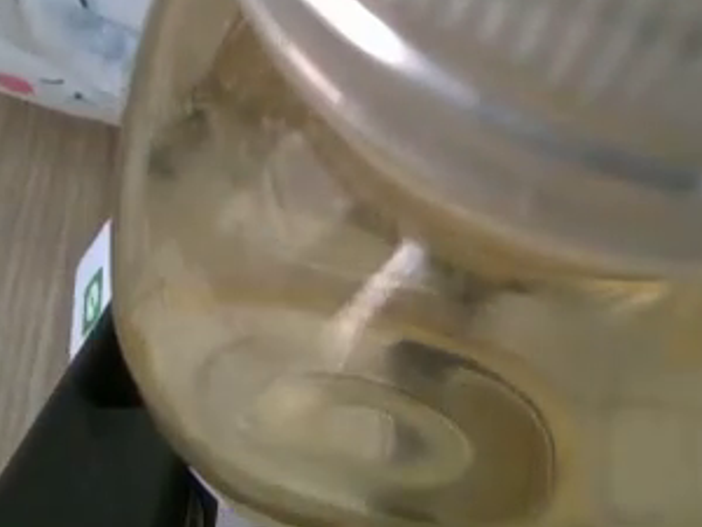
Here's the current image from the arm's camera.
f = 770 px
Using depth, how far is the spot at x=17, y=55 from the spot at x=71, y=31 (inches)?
approximately 0.8 inches
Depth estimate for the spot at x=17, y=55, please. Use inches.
approximately 9.3 inches
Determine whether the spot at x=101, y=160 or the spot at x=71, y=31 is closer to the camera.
the spot at x=71, y=31
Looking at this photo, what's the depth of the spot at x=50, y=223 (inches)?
approximately 10.0 inches
